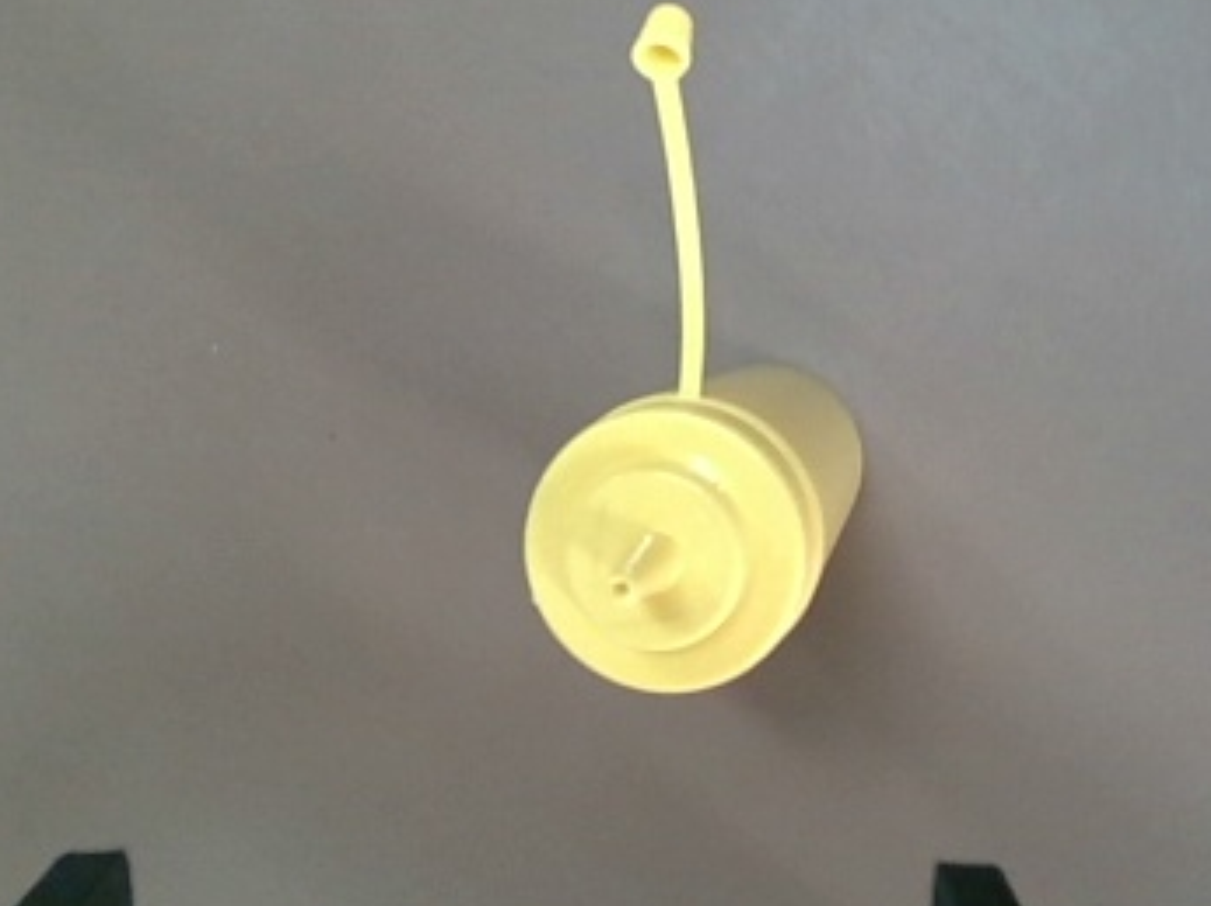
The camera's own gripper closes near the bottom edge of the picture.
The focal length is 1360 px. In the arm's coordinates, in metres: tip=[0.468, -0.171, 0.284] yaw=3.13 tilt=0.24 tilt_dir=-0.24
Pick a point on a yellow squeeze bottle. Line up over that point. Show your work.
Yellow squeeze bottle: pixel (684, 522)
Spot straight below the gripper: (708, 651)
Offset right in the image ≈ -0.004 m
Offset up in the image ≈ 0.027 m
Image right, in the arm's axes = (cos(yaw), sin(yaw)) = (cos(3.13), sin(3.13)) = (-1.000, 0.012)
Image up, in the arm's axes = (-sin(yaw), cos(yaw)) = (-0.012, -1.000)
Move = offset right · image right + offset up · image up = -0.004 · (-1.000, 0.012) + 0.027 · (-0.012, -1.000) = (0.004, -0.027) m
Target = tip + move = (0.468, -0.171) + (0.004, -0.027) = (0.472, -0.198) m
Distance to move = √(0.004² + (-0.027)²) = 0.027 m
Lined up to begin with (within 0.02 m)? 0.027 ≥ 0.02, so no
